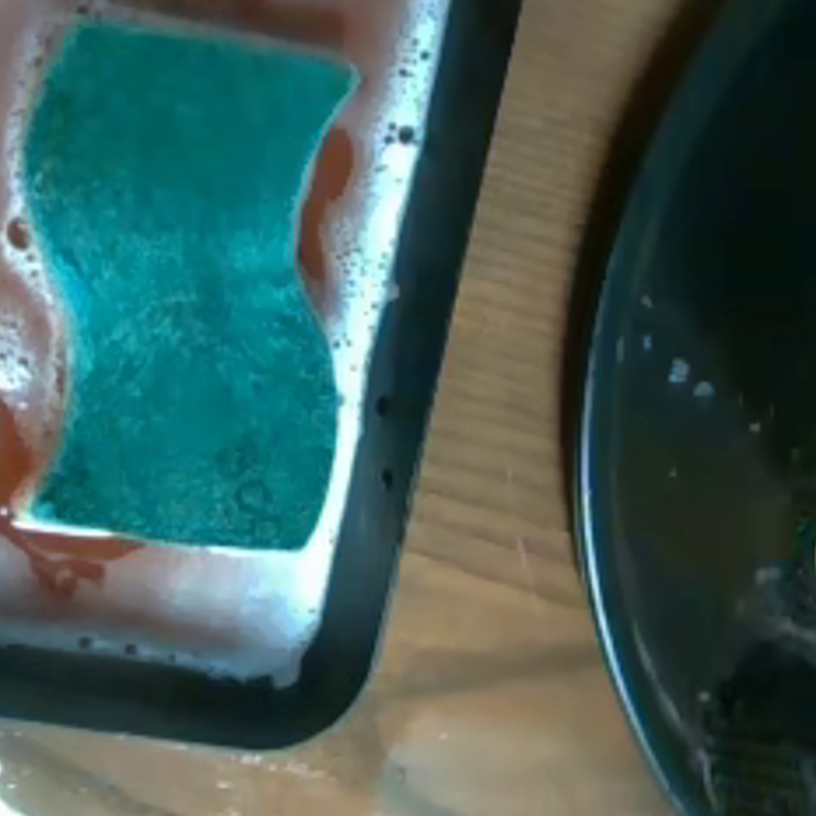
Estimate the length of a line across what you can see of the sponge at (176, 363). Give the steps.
Real span: about 12.4 cm
Opposite edges: (167, 545), (194, 28)
Span in pixels = sqrt((194 - 167)^2 + (545 - 28)^2) = 518 px
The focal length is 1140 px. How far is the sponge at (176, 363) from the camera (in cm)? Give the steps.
Depth = focal length * real span / span in pixels = 1140 * 12.4 / 518 = 27.3 cm
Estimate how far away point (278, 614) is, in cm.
28.5
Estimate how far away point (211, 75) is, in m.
0.27
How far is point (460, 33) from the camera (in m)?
0.28
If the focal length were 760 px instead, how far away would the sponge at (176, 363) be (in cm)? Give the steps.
Depth = focal length * real span / span in pixels = 760 * 12.4 / 518 = 18.2 cm
